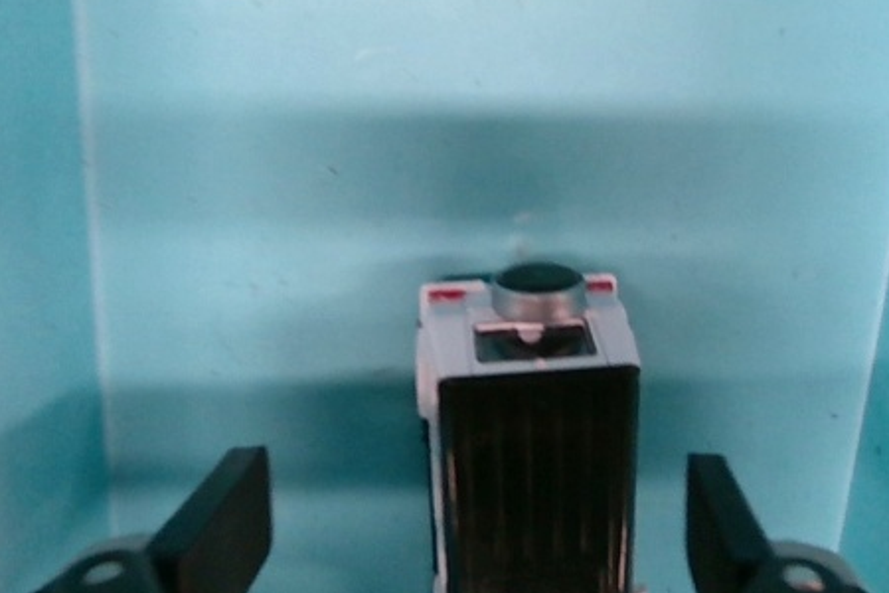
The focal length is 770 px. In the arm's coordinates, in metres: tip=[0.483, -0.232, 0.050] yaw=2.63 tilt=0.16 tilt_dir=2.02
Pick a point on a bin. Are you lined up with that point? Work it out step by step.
Bin: pixel (295, 22)
Where the gripper would land: (483, 476)
Error right in the image ≈ -0.040 m
Error up in the image ≈ 0.097 m
Image right, in the arm's axes = (cos(yaw), sin(yaw)) = (cos(2.63), sin(2.63)) = (-0.872, 0.490)
Image up, in the arm's axes = (-sin(yaw), cos(yaw)) = (-0.490, -0.872)
Move = error right × image right + error up × image up = -0.040 × (-0.872, 0.490) + 0.097 × (-0.490, -0.872) = (-0.013, -0.104) m
Target = tip + move = (0.483, -0.232) + (-0.013, -0.104) = (0.470, -0.336) m
Distance to move = √((-0.013)² + (-0.104)²) = 0.105 m
Lined up (within 0.02 m)? 0.105 ≥ 0.02, so no
